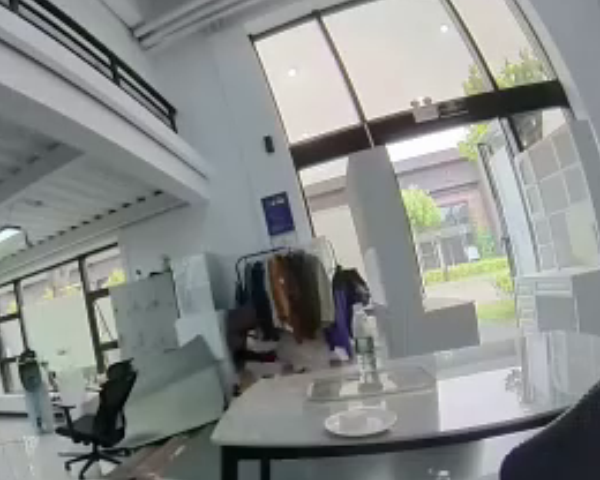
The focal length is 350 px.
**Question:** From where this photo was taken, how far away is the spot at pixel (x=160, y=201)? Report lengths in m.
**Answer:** Around 4.192 meters.

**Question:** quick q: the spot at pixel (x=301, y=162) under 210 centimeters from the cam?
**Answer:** no

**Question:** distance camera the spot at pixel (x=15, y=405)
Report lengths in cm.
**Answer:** Maybe 377.8 centimeters.

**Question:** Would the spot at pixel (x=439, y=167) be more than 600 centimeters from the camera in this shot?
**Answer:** no

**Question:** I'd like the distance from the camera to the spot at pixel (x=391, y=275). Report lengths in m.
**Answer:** 2.559 meters from the camera.

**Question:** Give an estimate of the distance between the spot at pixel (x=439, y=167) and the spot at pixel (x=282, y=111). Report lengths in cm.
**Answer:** About 207.1 centimeters, straight-line.

